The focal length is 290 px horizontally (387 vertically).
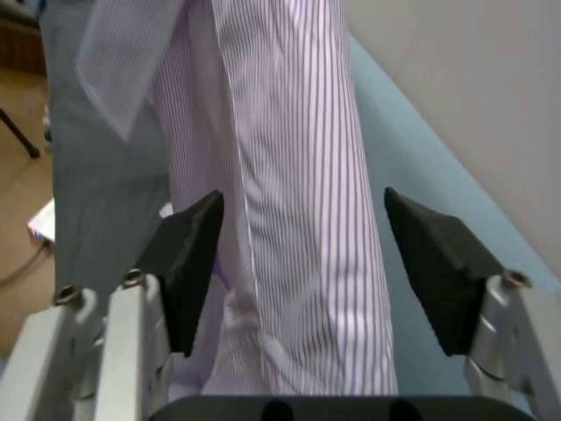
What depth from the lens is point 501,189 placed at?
52.2cm

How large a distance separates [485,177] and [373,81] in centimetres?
29.0

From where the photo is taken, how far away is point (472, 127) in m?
0.550

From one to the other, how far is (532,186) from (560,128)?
0.251 feet

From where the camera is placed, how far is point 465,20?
0.539 meters

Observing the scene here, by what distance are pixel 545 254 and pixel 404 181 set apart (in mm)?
244

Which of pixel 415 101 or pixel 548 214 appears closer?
pixel 548 214

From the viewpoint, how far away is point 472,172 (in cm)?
56.3

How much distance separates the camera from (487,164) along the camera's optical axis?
53.6 cm

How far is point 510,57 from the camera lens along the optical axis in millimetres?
485

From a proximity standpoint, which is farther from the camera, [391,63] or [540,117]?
[391,63]

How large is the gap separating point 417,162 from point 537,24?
23.5 centimetres

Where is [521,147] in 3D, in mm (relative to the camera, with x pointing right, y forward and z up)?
(424, 488, 84)

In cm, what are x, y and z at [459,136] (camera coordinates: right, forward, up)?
(36.9, 57.2, 11.6)

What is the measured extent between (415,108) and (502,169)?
0.203 m

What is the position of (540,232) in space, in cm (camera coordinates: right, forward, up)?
(45.0, 48.2, -2.6)

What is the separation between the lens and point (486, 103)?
20.69 inches

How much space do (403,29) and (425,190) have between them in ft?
0.970

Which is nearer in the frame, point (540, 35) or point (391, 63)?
point (540, 35)

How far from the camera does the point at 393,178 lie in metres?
0.603

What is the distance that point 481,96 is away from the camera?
20.90 inches
